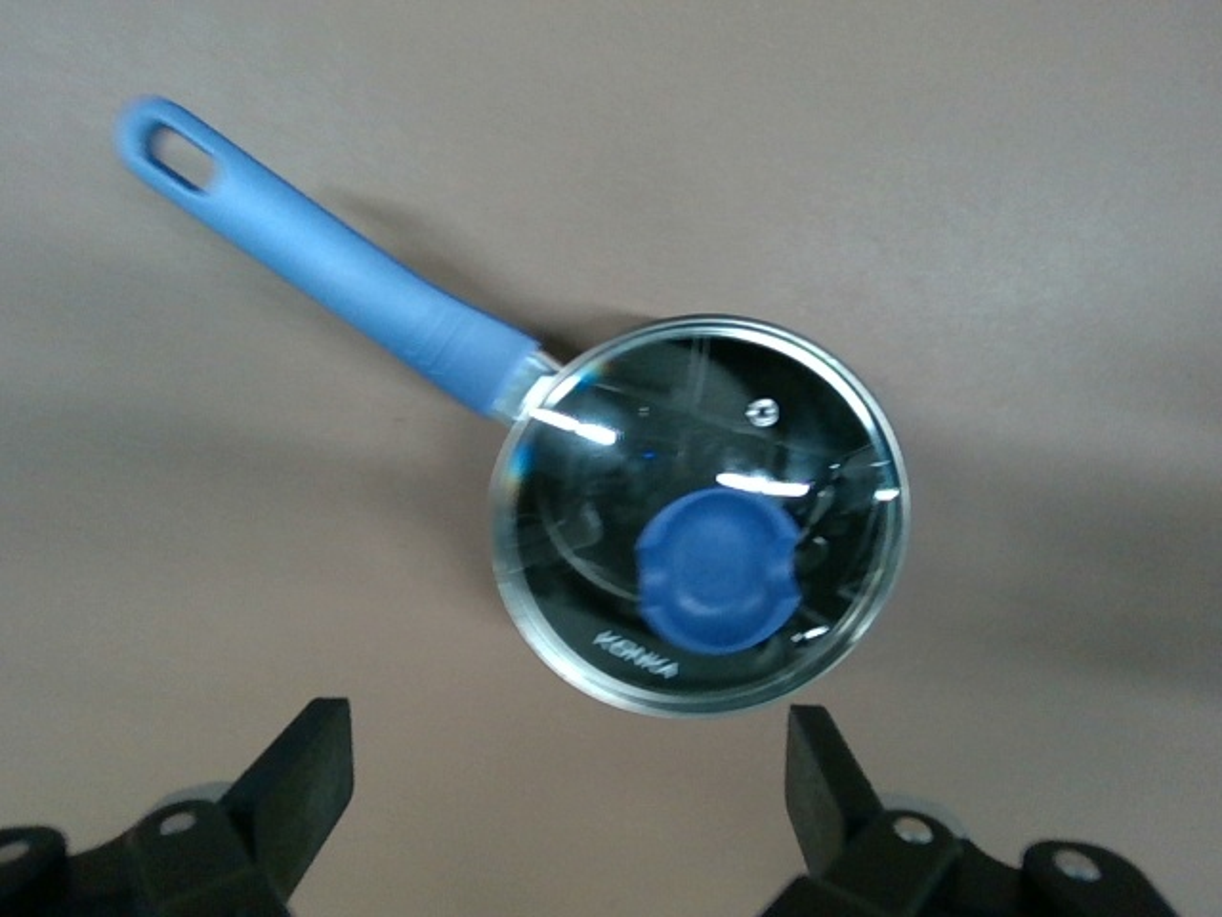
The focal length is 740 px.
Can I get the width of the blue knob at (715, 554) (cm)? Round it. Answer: approx. 5 centimetres
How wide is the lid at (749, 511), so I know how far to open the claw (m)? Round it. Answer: approx. 0.17 metres
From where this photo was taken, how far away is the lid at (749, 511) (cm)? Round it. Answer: approx. 25 centimetres
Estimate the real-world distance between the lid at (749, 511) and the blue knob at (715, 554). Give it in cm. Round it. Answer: approx. 2 centimetres
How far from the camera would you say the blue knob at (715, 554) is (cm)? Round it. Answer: approx. 26 centimetres
